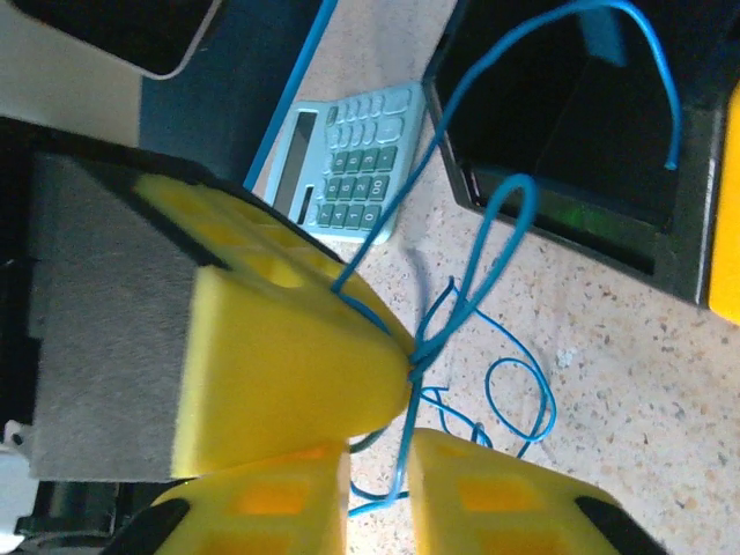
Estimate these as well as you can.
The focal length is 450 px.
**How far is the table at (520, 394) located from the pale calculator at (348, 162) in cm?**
approx. 21.6 centimetres

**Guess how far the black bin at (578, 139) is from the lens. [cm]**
approx. 21.1 centimetres

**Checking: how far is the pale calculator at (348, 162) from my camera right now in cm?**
approx. 34.4 centimetres

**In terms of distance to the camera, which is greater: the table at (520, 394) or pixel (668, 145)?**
the table at (520, 394)

